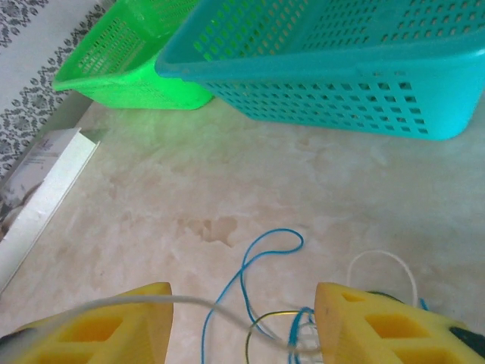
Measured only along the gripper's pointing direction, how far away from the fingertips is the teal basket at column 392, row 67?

It's 63 mm.

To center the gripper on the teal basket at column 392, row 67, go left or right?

Easy: right.

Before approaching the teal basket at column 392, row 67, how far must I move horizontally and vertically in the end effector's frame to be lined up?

Shift 62 mm to the right and 63 mm up.

